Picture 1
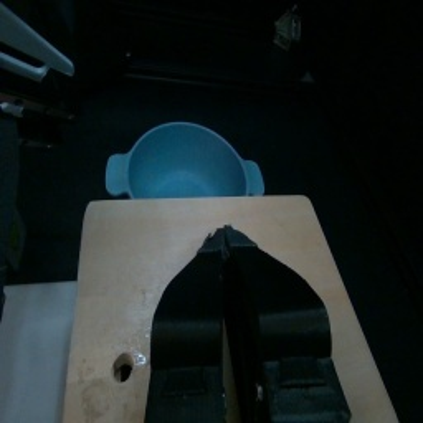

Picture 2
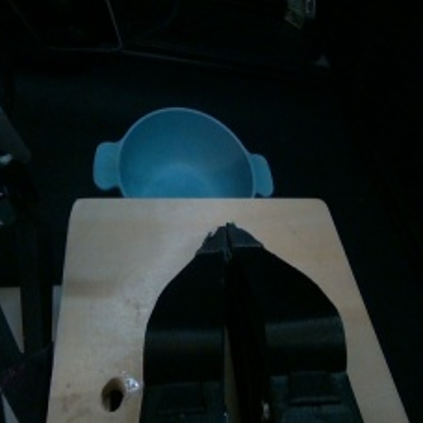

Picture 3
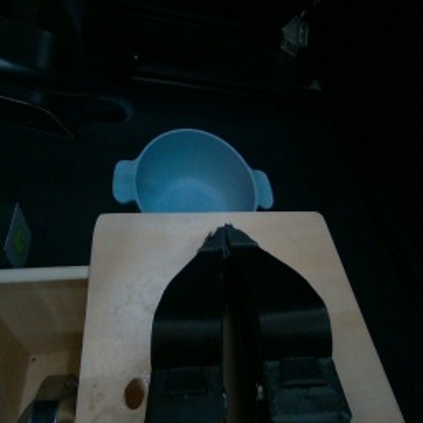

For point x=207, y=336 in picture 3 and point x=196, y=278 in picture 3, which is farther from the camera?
point x=196, y=278 in picture 3

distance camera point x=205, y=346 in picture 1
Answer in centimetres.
7.1

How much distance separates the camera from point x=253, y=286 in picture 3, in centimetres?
8.6

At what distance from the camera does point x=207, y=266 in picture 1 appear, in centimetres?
9.9

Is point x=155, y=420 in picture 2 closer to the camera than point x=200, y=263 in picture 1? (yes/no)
Yes

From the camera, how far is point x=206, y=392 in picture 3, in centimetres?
6.8

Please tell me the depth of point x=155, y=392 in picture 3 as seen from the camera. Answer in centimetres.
6.8

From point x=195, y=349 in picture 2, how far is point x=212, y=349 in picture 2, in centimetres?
0.4

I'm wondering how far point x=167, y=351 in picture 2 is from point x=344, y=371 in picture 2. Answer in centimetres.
4.4

